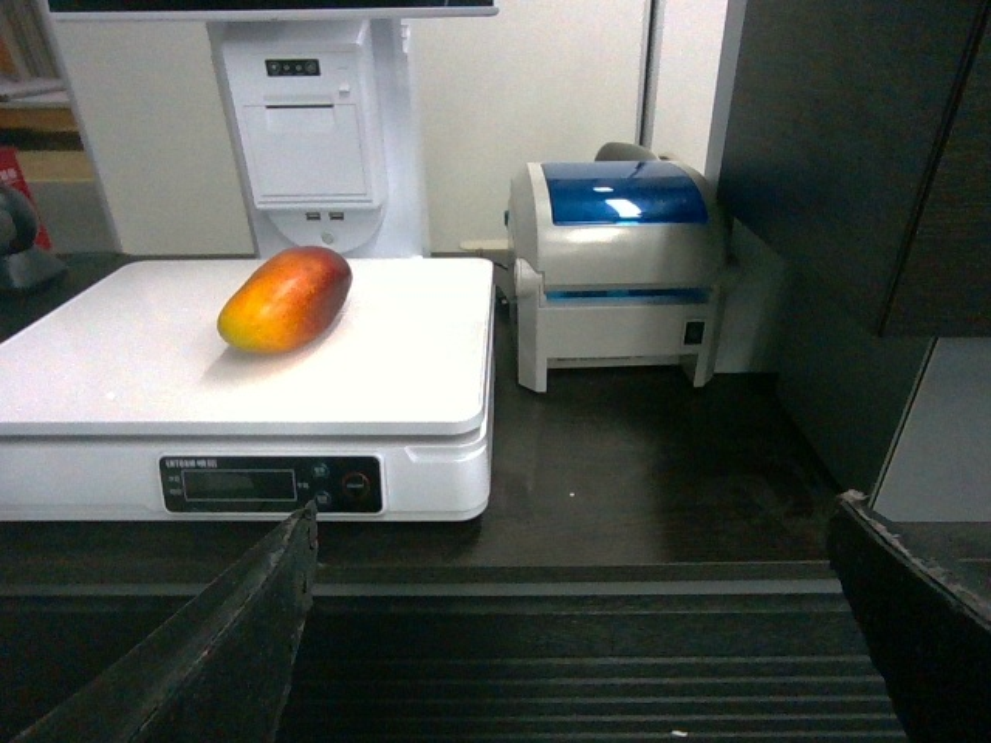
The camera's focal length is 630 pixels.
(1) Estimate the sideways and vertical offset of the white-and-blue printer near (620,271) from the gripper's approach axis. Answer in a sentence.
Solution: The sideways and vertical offset from the gripper's axis to the white-and-blue printer near (620,271) is 7cm right and 10cm down.
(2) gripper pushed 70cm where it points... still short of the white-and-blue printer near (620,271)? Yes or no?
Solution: No.
